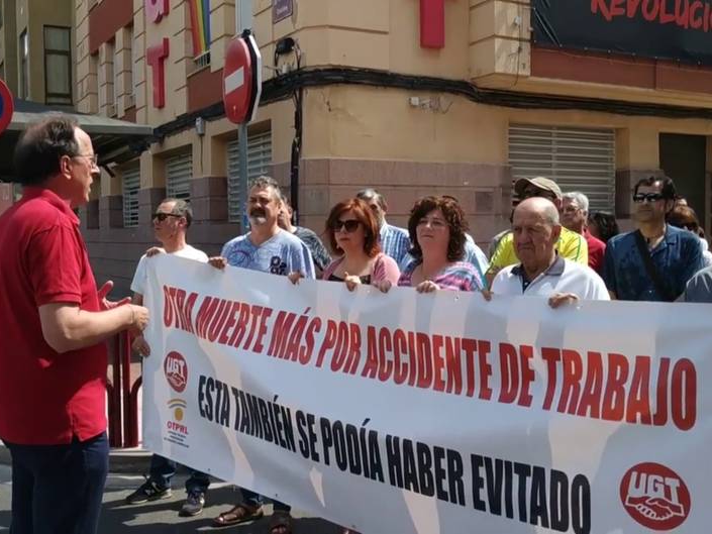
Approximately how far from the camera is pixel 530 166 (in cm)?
1161

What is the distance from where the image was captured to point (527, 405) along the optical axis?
10.4ft

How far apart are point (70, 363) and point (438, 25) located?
8.38 meters

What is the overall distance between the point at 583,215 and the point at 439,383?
116 inches

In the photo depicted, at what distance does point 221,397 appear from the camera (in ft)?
14.5

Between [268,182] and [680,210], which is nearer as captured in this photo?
[268,182]

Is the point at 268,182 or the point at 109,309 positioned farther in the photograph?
the point at 268,182

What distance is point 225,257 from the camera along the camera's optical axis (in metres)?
4.78

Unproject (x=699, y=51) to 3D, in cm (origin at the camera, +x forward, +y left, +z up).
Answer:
(1162, -478, 300)

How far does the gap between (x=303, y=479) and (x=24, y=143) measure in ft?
6.79

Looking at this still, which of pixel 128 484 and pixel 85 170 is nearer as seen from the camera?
pixel 85 170

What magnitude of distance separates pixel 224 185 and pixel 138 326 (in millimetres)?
10286

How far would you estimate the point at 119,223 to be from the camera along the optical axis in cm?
1892

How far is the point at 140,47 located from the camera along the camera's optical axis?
15775 millimetres

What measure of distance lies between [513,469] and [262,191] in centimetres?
226

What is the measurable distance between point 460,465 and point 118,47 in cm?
1581

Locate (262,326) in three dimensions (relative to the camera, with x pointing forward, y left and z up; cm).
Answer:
(424, 48, -31)

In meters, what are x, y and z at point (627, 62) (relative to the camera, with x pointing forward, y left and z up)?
(11.11, -3.62, 2.73)

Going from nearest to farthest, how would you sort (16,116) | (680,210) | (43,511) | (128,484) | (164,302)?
(43,511)
(164,302)
(128,484)
(680,210)
(16,116)

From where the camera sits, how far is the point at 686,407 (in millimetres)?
2780

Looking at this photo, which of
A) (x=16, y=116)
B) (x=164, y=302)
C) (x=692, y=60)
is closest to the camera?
(x=164, y=302)

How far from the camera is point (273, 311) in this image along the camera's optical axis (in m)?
4.21

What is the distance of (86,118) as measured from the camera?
31.1 ft
